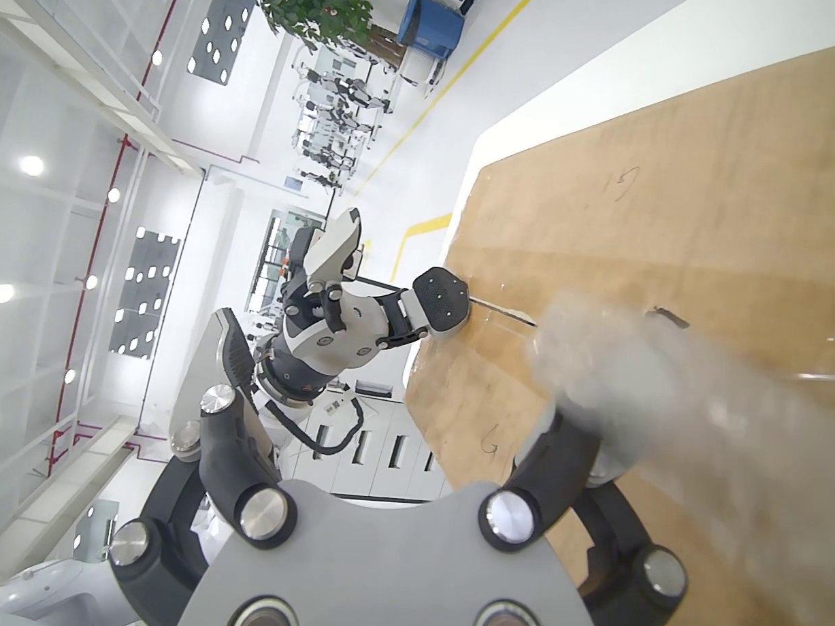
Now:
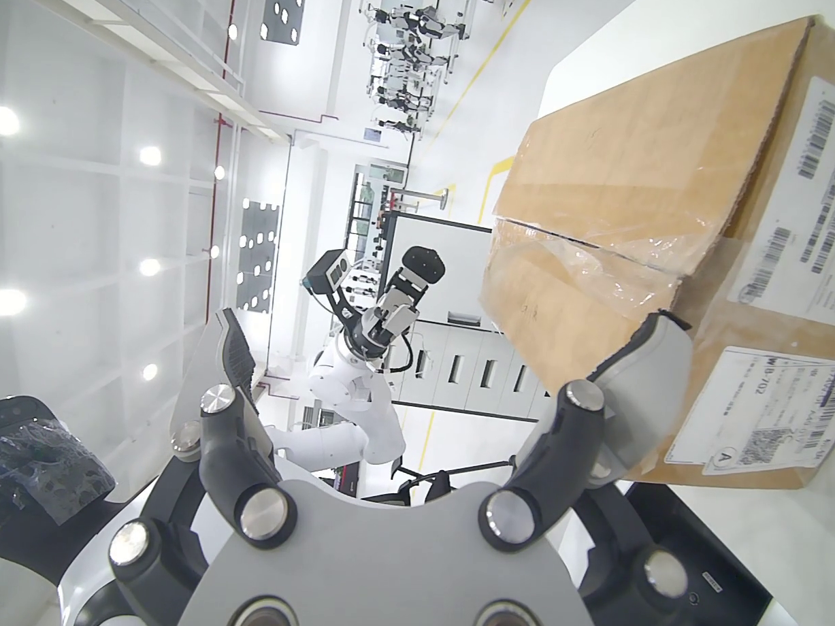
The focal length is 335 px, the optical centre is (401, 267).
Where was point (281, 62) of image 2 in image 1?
[205, 98]
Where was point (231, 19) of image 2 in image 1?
[157, 45]
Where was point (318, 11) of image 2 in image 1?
[252, 59]
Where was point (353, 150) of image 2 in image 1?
[272, 195]
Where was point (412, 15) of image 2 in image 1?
[343, 82]
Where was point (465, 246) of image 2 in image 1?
hidden
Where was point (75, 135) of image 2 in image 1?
out of view
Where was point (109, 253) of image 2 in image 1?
out of view
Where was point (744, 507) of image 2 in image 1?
out of view
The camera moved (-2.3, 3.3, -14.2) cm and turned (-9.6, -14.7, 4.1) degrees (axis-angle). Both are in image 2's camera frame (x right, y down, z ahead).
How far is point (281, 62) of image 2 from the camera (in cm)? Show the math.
In image 1: (205, 98)
Lens distortion: small
Without the rotation = (205, 98) rotated by (9.6, 14.7, -4.1) degrees = (282, 58)
Shift in y = 58 - 62 = -4 px, too small to triangulate
Depth: about 568.8 cm
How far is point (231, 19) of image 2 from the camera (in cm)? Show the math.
In image 1: (157, 45)
Lens distortion: too large to triangulate
Depth: about 522.1 cm
